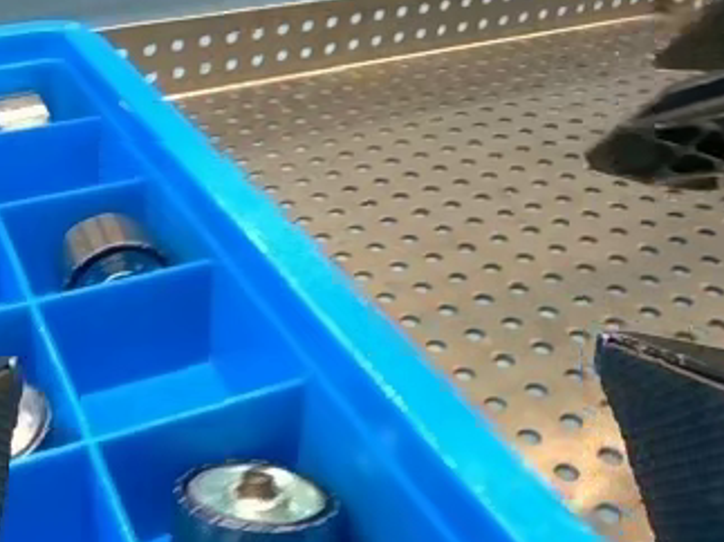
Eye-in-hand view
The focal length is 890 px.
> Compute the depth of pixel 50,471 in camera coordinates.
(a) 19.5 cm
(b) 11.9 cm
(a) 19.5 cm
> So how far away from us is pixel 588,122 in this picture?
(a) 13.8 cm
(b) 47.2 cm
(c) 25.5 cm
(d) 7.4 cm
(b) 47.2 cm
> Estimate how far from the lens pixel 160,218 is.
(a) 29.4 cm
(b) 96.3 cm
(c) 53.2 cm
(a) 29.4 cm
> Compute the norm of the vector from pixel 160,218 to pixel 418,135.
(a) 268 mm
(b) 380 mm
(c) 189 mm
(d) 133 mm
(c) 189 mm
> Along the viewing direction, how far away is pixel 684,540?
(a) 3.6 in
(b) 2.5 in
(a) 3.6 in
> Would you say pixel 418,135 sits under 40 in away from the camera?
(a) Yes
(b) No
(a) Yes
